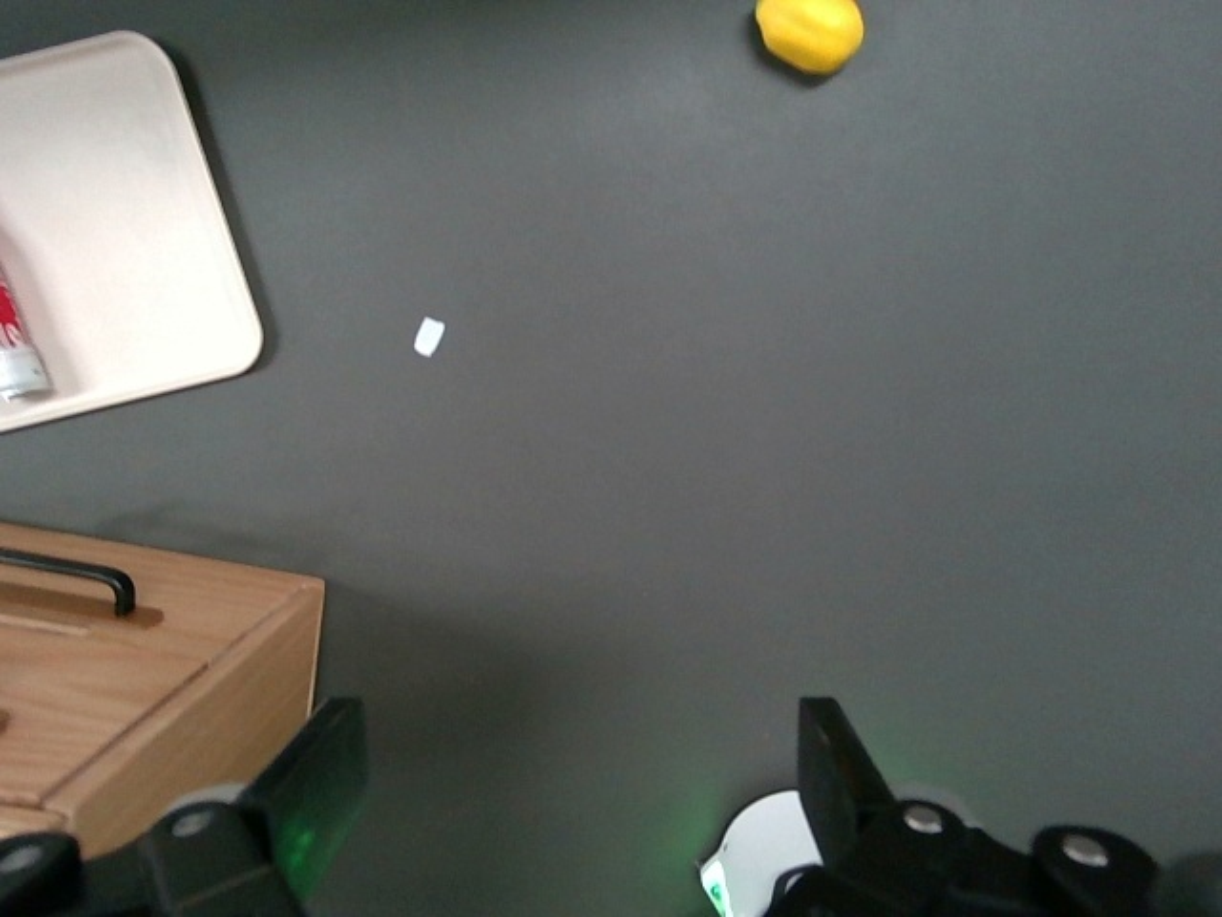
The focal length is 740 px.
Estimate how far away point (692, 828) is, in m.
0.691
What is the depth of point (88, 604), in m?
0.514
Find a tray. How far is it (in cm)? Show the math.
Location: (121, 262)
Edge pixels: (51, 47), (135, 399)
Size in the image = √((135 − 51)² + (399 − 47)²) = 362 px
Physical size ≈ 27.3 cm
Depth = focal length × physical size ÷ size in the image = 740 × 27.3 ÷ 362 = 55.8 cm
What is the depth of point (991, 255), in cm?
60.0
